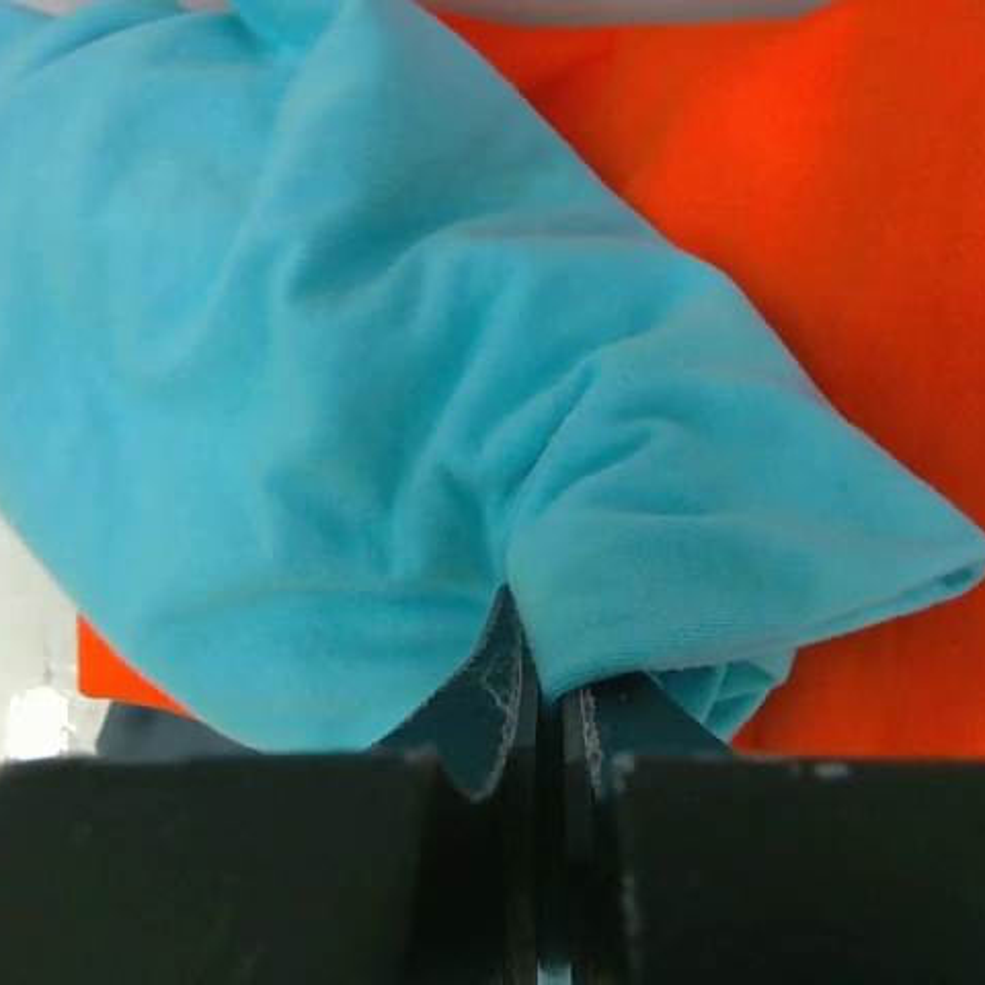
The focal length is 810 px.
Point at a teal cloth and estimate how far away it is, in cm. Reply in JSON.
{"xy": [296, 343], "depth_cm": 15.0}
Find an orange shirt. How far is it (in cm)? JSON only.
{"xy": [903, 173], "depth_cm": 17.0}
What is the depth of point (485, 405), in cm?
15.2
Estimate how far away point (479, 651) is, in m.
0.111
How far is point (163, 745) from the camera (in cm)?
23.2
